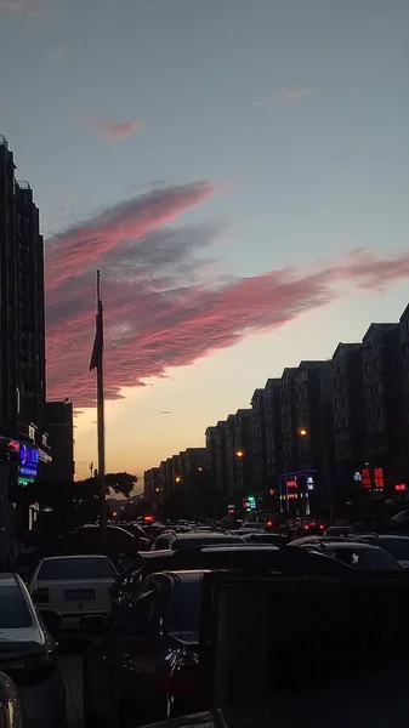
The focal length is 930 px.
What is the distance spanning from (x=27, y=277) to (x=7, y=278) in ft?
31.9

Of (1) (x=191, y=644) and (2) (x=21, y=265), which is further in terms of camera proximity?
(2) (x=21, y=265)

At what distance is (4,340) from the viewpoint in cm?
5203

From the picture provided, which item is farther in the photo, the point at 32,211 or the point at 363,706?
the point at 32,211

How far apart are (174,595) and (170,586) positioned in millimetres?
140

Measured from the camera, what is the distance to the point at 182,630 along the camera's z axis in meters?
6.48

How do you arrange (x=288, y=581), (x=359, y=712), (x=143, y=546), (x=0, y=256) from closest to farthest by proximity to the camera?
(x=359, y=712) → (x=288, y=581) → (x=143, y=546) → (x=0, y=256)

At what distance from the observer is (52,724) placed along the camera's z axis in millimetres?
7043

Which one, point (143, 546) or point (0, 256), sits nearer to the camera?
point (143, 546)

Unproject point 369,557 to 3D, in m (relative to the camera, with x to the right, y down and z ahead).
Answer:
(2.94, 3.44, 16.53)

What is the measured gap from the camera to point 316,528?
48.6 m

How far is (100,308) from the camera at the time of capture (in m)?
30.0

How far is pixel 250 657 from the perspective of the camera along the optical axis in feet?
13.5

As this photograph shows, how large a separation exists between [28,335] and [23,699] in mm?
56480

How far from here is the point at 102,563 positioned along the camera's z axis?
55.0 feet

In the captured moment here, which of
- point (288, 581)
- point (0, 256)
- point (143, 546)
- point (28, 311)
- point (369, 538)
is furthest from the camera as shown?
point (28, 311)

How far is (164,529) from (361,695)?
34715 millimetres

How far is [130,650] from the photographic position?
268 inches

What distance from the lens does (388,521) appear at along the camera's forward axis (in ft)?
183

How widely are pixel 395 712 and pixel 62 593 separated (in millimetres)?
13342

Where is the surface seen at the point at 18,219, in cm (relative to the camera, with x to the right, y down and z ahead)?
(-1211, -946, 6062)

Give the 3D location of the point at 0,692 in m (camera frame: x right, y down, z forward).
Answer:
(-1.04, 1.67, 4.74)

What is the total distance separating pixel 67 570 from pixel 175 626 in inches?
402
